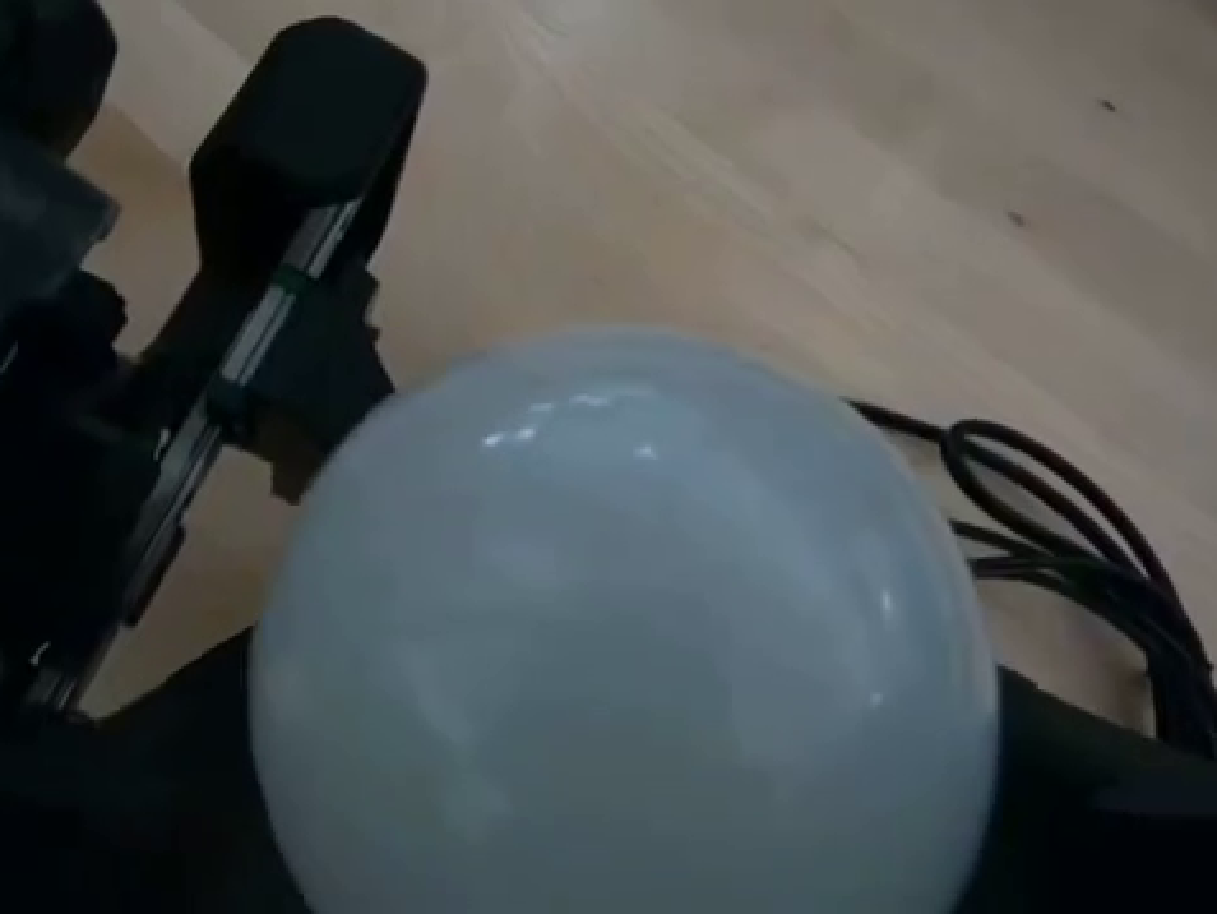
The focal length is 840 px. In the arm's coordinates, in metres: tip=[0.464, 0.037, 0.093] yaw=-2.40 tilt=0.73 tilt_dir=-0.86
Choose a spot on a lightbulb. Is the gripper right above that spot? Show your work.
Lightbulb: pixel (621, 636)
Where the gripper would land: (571, 601)
Offset right in the picture ~ -0.002 m
Offset up in the picture ~ -0.011 m
Picture right, in the arm's axes = (cos(yaw), sin(yaw)) = (cos(-2.40), sin(-2.40)) = (-0.737, -0.675)
Picture up, in the arm's axes = (-sin(yaw), cos(yaw)) = (0.675, -0.737)
Move = offset right * picture right + offset up * picture up = -0.002 * (-0.737, -0.675) + (-0.011) * (0.675, -0.737) = (-0.006, 0.009) m
Goal = tip + move = (0.464, 0.037) + (-0.006, 0.009) = (0.458, 0.046) m
Length of the move = sqrt((-0.006)**2 + 0.009**2) = 0.011 m
Lined up (within 0.02 m)? 0.011 < 0.02, so yes
